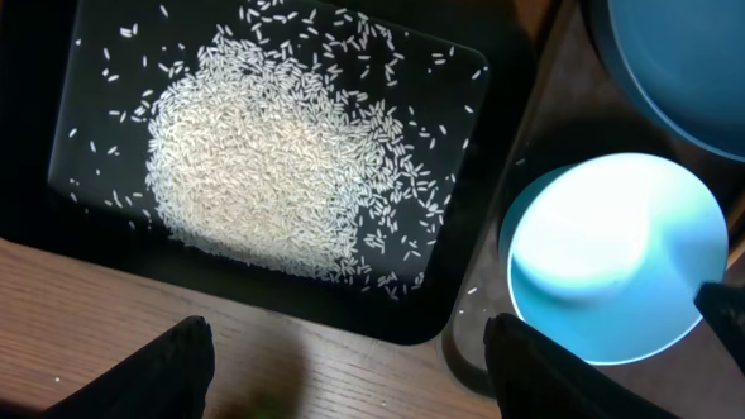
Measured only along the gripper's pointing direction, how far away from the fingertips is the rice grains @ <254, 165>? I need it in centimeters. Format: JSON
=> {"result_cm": 16.4}
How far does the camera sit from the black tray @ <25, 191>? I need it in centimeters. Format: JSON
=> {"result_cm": 24.6}
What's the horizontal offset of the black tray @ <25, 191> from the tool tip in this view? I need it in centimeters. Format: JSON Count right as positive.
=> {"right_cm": -19.3}
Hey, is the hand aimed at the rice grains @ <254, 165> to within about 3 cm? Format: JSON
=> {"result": false}
